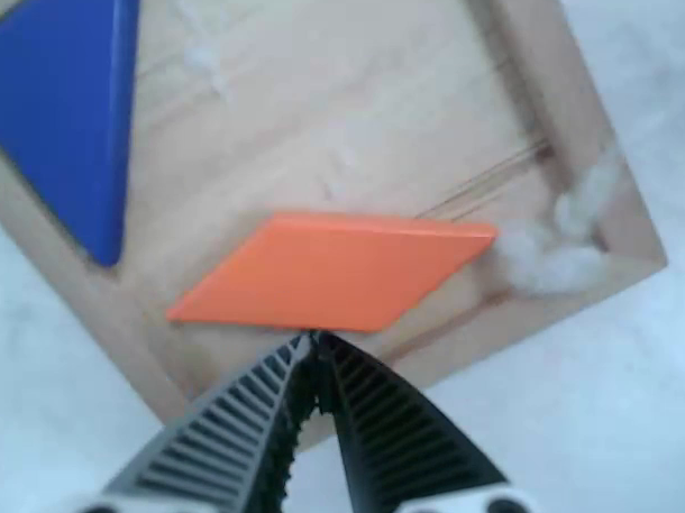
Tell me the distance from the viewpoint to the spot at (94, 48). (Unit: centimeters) 11.3cm
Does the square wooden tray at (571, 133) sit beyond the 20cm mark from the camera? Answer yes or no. no
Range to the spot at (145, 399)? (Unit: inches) 5.6in
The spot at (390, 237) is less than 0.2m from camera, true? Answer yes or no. yes
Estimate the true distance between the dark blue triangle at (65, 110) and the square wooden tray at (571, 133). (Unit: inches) 4.6in
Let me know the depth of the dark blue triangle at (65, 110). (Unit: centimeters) 11.7cm
